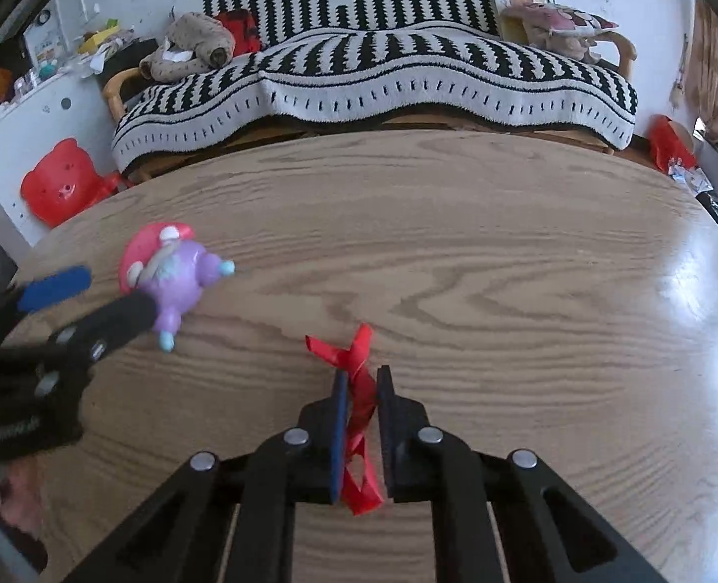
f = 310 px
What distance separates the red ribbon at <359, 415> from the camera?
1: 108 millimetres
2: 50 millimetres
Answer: 1
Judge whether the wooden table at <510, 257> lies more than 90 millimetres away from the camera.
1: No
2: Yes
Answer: 2
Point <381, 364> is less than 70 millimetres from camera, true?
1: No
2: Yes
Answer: 1
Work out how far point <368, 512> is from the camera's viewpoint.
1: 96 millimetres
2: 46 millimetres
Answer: 1
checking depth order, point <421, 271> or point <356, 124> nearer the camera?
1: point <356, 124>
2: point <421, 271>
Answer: 2
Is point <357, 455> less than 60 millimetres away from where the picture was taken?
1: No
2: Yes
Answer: 1
